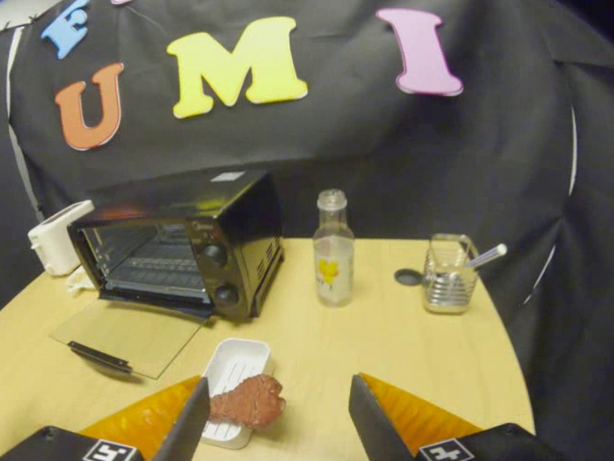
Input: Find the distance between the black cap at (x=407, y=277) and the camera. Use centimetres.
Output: 52.9 centimetres.
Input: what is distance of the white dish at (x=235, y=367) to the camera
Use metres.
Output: 0.336 metres.
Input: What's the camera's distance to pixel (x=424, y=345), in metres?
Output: 0.360 metres.
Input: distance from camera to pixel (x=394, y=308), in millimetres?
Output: 448 millimetres.
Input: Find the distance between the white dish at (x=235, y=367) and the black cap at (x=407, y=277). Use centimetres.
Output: 36.3 centimetres.
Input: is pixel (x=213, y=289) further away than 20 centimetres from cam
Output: Yes.
